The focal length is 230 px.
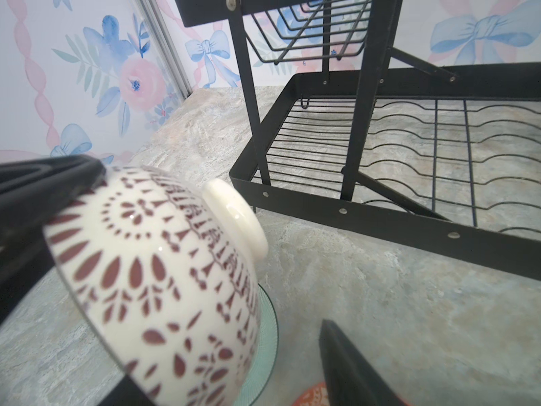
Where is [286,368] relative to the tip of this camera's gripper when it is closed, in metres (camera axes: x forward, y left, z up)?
(0.132, -0.024, -0.102)

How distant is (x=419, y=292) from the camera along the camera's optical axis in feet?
0.820

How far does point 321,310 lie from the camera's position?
253 mm

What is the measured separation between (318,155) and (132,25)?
1.845ft

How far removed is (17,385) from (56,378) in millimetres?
55

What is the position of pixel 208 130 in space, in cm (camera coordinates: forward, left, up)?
(52.3, 15.0, 16.1)

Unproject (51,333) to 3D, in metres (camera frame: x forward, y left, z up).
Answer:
(0.284, 0.300, -0.167)

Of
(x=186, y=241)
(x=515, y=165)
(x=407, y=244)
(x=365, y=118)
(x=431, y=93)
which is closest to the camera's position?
(x=186, y=241)

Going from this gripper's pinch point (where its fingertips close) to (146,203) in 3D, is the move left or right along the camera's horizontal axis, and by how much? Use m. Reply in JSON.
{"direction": "left", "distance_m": 0.028}

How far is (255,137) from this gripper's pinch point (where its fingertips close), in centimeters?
18.2

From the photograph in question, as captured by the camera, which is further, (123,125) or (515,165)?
(123,125)

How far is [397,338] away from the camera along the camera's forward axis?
9.01 inches

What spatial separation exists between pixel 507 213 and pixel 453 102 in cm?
19.0

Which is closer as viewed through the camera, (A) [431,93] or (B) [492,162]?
(B) [492,162]

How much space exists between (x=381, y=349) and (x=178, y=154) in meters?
0.466

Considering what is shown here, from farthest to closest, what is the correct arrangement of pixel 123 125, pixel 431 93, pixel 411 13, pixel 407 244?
1. pixel 123 125
2. pixel 411 13
3. pixel 431 93
4. pixel 407 244

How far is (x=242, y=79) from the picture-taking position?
193 millimetres

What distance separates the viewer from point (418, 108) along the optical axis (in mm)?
391

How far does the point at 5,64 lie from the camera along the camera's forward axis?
352 millimetres

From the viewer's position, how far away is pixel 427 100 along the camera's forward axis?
399mm

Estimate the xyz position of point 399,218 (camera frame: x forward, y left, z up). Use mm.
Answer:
(230, -122, -14)

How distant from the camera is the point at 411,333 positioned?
230 millimetres

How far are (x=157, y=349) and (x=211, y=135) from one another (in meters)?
0.498

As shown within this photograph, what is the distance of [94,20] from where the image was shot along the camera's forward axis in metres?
0.464

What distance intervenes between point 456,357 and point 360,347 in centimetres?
7.7

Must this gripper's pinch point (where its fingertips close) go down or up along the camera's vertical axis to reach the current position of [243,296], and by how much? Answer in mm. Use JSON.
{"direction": "up", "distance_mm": 22}

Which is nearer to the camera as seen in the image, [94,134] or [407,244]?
[407,244]
